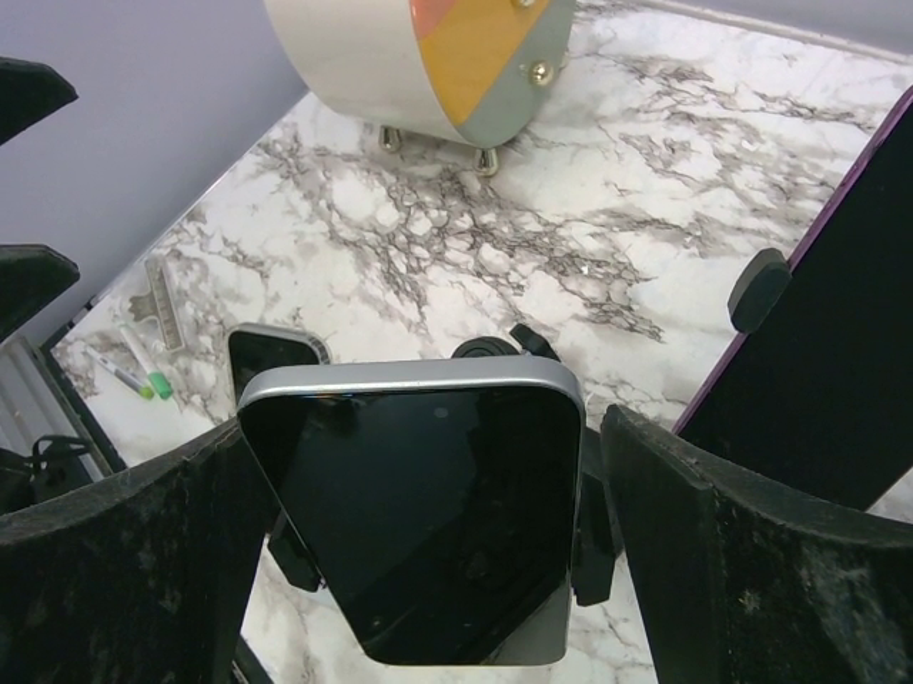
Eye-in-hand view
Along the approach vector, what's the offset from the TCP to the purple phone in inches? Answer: 1.0 in.
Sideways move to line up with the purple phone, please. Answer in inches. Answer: 4.8 in to the right.
